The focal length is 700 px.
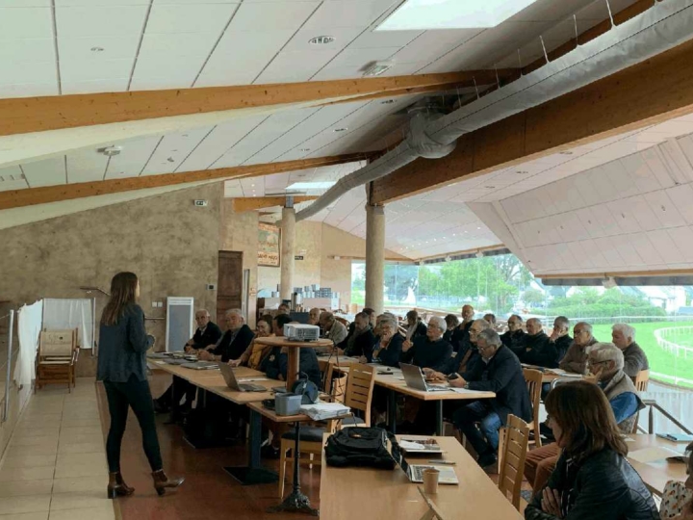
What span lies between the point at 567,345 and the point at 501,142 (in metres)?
2.82

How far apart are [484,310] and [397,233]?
5.28 metres

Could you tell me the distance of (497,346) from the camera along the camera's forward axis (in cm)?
625

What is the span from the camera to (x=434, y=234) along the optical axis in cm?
2394

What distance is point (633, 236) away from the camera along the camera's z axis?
12.6 metres

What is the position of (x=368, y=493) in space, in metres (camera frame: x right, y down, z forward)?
(0.09, 0.99, 2.95)

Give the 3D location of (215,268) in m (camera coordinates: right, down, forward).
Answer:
(-2.55, 0.16, 13.47)

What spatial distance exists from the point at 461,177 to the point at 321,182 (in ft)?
25.1

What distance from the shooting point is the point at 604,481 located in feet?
8.08

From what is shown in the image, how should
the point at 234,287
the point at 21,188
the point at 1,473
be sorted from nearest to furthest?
the point at 1,473 → the point at 21,188 → the point at 234,287

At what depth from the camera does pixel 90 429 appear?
7.52 m

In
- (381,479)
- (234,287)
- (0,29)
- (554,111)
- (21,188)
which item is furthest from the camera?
(234,287)

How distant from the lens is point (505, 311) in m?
20.1

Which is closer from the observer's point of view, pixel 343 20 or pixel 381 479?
pixel 381 479

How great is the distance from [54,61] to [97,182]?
23.0 ft

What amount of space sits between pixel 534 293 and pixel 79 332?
37.7 ft

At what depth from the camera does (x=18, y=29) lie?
183 inches

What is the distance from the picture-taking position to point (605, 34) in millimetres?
5383

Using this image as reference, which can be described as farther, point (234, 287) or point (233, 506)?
point (234, 287)

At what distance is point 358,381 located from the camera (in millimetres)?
6116

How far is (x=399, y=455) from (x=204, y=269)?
10537mm

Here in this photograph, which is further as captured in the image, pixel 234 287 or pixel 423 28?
pixel 234 287

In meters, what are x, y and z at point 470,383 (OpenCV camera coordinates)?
(1.10, 1.10, 6.24)
